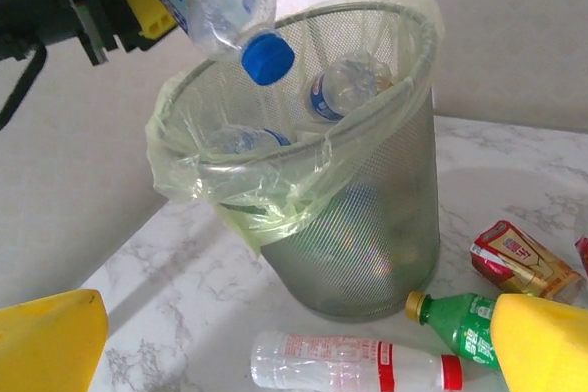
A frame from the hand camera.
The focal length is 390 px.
Query: Which edge of the photo, right or left, is the green bottle at 460,318 nearer to?
Result: right
Query: If the gripper slid straight sideways into the green bottle at 460,318, which side of the green bottle at 460,318, as the camera sees it, would take the hit, left or right?
Result: left
